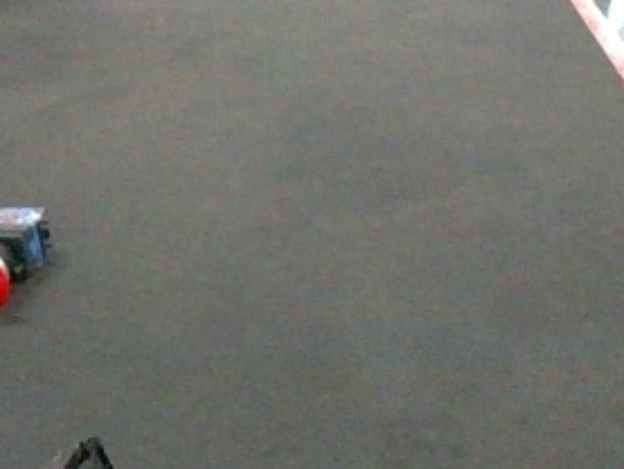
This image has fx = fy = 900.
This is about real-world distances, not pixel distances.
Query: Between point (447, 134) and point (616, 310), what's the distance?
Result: It comes to 28.9 cm.
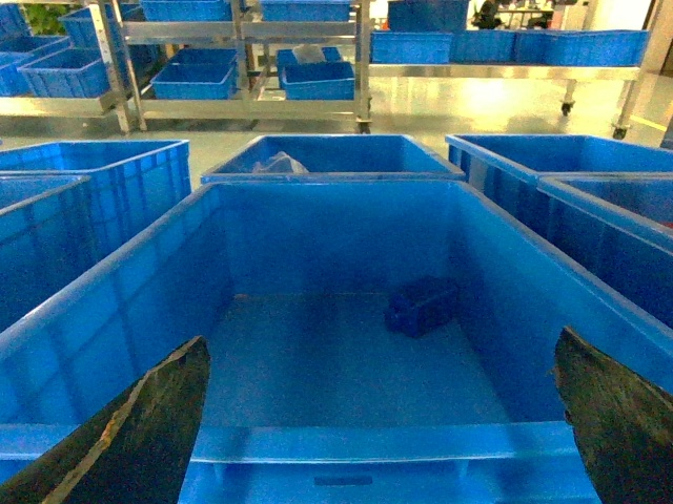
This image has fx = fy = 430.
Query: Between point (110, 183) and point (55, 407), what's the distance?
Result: It comes to 51.8 cm.
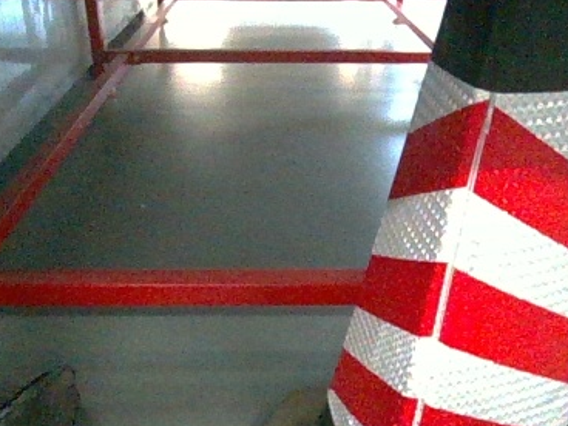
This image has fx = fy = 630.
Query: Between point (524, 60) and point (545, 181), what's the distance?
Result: It comes to 9.6 cm.
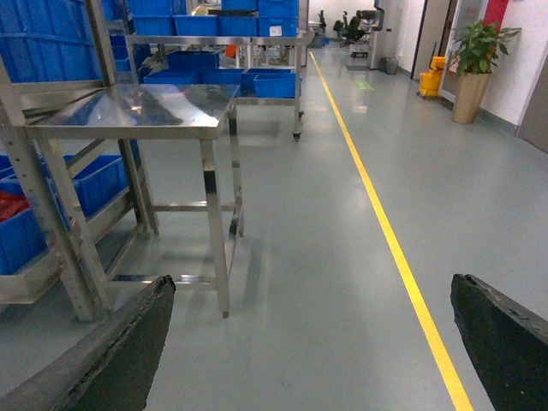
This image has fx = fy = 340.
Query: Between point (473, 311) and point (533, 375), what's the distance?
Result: It comes to 2.0 cm.
